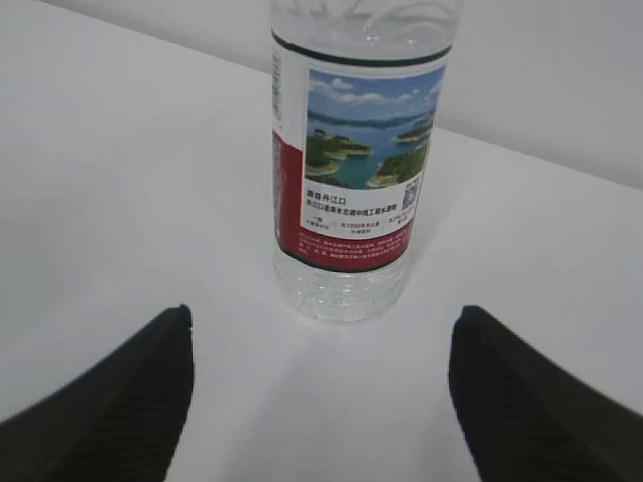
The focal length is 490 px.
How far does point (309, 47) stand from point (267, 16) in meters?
0.32

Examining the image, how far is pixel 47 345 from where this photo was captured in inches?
8.39

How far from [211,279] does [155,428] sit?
0.16m

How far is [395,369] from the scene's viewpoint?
0.21m

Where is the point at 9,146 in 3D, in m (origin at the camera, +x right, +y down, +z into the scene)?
(-0.213, -0.052, 0.337)

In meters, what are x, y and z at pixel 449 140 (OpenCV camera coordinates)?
(0.097, -0.064, 0.380)

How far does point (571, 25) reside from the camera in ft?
1.05

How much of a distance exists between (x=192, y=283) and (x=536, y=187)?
9.10 inches

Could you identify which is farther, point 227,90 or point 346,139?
point 227,90

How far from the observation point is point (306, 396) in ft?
0.66

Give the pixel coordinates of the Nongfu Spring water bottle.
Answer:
(352,171)

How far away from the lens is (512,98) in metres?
0.36

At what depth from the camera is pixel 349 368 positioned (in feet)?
0.70

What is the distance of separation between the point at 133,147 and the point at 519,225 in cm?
26.0

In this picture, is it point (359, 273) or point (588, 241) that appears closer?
point (359, 273)

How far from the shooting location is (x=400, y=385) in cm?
20.7

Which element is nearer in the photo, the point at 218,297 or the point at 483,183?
the point at 218,297

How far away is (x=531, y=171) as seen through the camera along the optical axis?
34.8 centimetres
